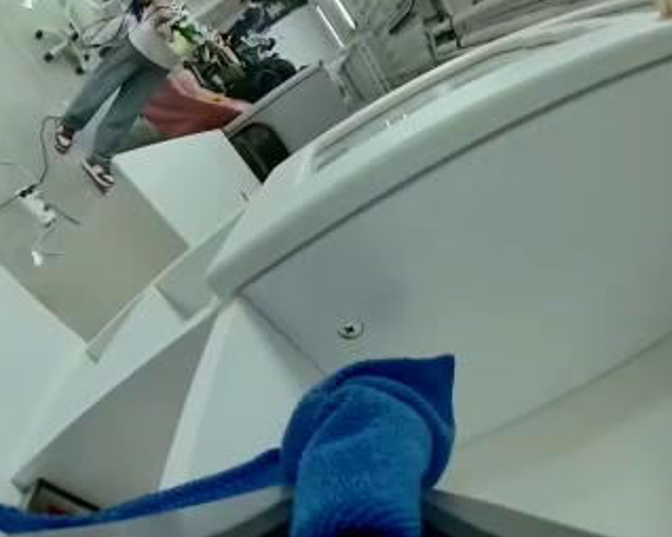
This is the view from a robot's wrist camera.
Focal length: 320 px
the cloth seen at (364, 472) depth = 0.07 meters.
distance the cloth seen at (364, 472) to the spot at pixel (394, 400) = 0.03 meters.
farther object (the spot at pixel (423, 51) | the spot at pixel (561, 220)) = The spot at pixel (423, 51).
